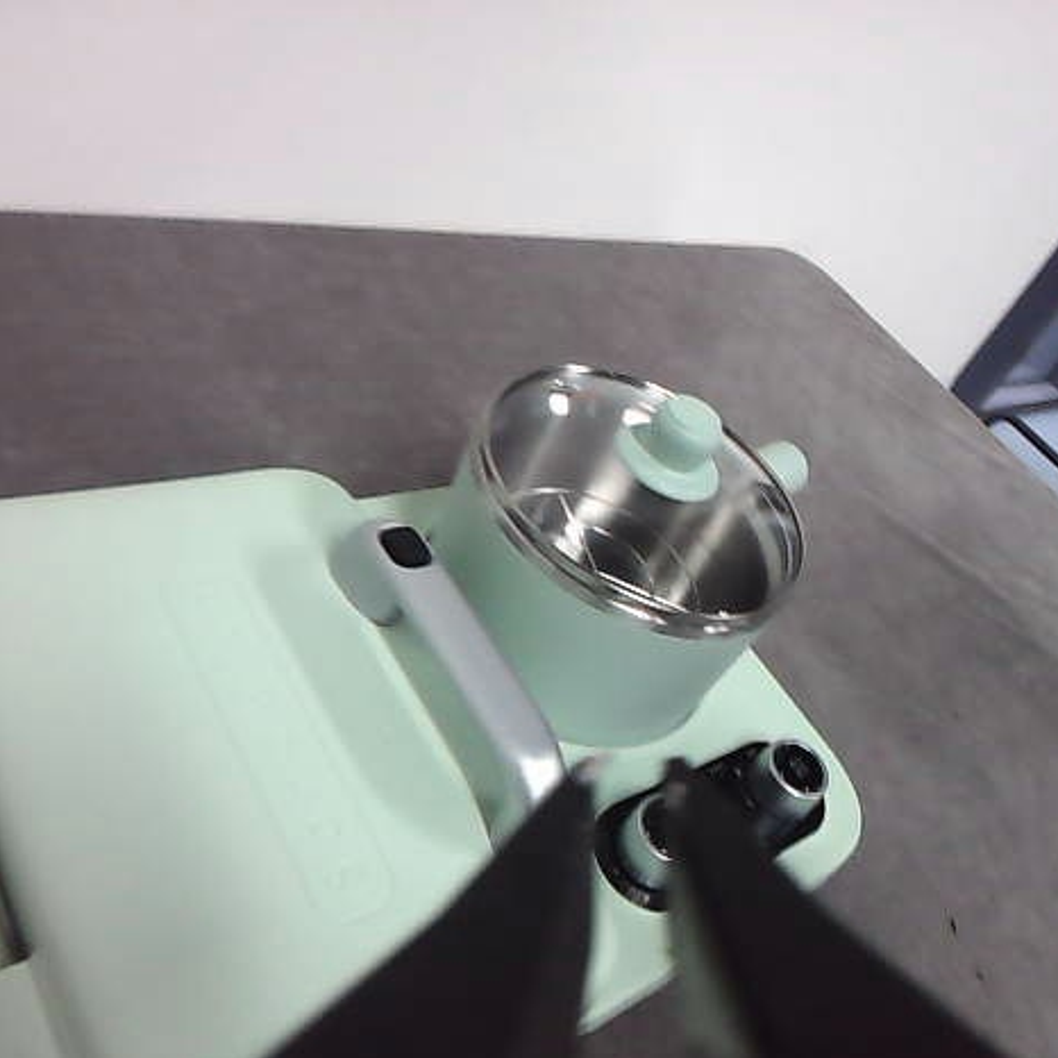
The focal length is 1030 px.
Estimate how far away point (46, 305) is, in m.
0.58
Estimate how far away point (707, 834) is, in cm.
10.0
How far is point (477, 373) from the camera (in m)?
0.71
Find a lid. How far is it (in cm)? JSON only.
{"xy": [591, 498], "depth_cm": 48.6}
